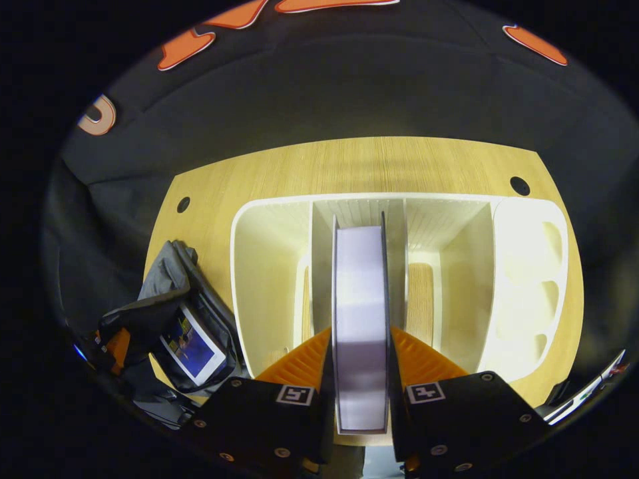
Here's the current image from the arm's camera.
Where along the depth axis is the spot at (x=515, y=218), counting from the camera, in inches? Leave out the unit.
5.3
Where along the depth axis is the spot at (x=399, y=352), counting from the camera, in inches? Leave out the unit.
3.9
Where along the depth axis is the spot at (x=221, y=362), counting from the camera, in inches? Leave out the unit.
12.2
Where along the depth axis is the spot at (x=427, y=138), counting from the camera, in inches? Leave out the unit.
15.2
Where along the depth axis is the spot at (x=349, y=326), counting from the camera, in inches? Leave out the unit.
4.8
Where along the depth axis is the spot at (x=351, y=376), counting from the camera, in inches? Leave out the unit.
4.1
